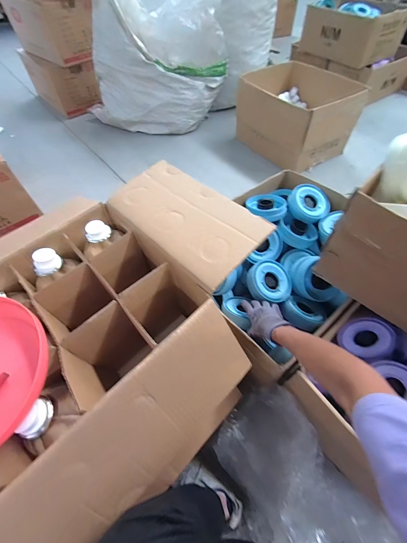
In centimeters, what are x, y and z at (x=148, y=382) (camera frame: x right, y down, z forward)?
(-8.5, 17.2, 39.0)

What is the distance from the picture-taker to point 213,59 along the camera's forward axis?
4.882 feet

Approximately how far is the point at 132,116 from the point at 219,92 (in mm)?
603

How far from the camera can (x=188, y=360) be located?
1.380 ft

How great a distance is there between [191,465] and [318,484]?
31.7 centimetres

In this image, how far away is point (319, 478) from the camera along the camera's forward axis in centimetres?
57.5

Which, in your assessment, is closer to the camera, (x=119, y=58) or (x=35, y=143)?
(x=119, y=58)

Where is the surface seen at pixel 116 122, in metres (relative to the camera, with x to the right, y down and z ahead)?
(-0.610, -1.041, 1.756)

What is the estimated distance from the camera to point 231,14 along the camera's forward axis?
4.672 ft

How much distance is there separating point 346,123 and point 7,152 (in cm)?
208.3

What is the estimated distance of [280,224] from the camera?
0.813 meters

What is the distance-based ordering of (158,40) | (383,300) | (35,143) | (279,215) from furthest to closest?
(35,143), (158,40), (279,215), (383,300)

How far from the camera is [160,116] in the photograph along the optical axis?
1.630 meters

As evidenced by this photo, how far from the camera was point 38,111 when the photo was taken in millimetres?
1973

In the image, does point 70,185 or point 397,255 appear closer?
point 397,255

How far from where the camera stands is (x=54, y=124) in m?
1.885

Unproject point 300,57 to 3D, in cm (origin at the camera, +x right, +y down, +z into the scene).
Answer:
(73.9, -162.9, 191.8)

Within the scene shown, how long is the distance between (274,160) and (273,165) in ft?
0.427

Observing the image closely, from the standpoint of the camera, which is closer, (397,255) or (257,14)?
(397,255)

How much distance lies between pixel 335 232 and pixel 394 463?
0.418 m

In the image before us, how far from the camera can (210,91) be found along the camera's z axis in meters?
1.631

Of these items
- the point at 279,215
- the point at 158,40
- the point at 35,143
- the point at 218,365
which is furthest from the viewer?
the point at 35,143

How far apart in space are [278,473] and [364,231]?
628 millimetres
